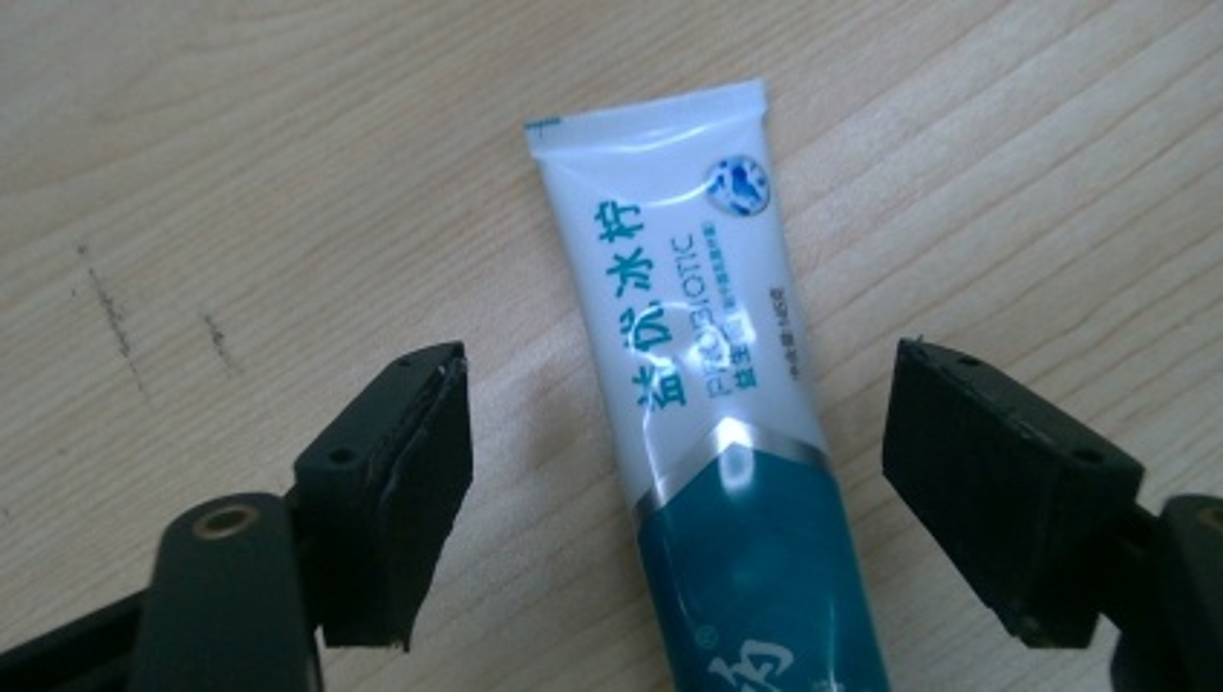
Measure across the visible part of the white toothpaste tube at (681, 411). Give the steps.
Physical size: about 3.2 cm
Edges: (614, 425), (803, 386)
Size in pixels = sqrt((803 - 614)^2 + (425 - 386)^2) = 193 px
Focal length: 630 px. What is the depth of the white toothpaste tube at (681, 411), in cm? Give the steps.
Depth = focal length * physical size / size in pixels = 630 * 3.2 / 193 = 10.4 cm
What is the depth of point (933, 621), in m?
0.112
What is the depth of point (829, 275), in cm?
12.1
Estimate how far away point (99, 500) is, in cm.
13.7
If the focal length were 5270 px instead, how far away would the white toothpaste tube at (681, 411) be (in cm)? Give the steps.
Depth = focal length * physical size / size in pixels = 5270 * 3.2 / 193 = 87.4 cm
